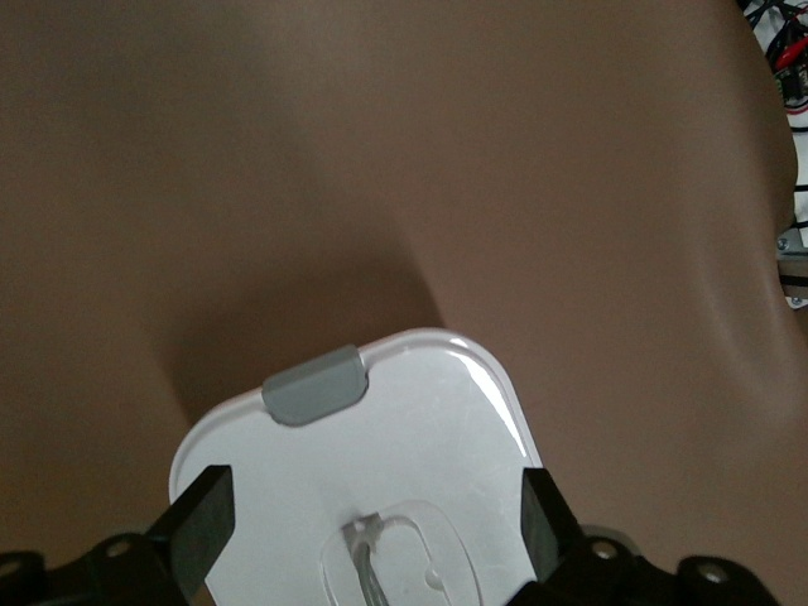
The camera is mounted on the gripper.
For alignment with the white lid at column 431, row 453, would you move the gripper left or right? Format: JSON

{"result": "right"}

What distance separates the white lid at column 431, row 453 from the camera, in m? Roughly is fine. Format: JSON

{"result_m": 0.33}

